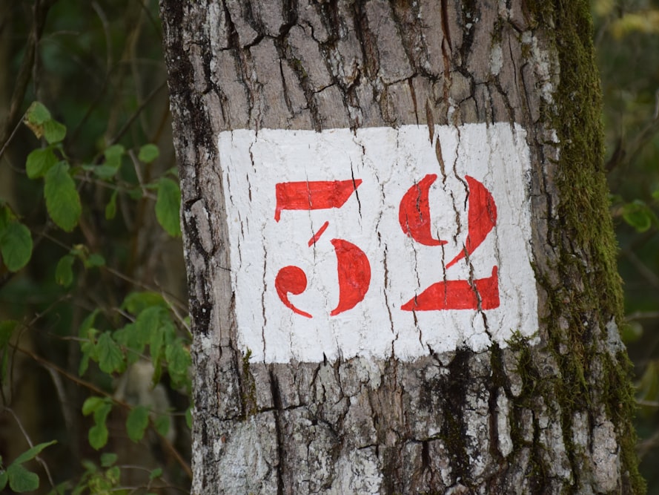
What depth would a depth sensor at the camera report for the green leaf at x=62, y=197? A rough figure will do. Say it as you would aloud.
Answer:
Eighty-two centimetres.
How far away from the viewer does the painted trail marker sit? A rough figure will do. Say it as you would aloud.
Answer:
Sixty-three centimetres.
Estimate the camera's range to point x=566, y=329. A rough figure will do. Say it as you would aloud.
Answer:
Sixty-six centimetres.
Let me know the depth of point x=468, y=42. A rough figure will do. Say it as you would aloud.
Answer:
Sixty-three centimetres.
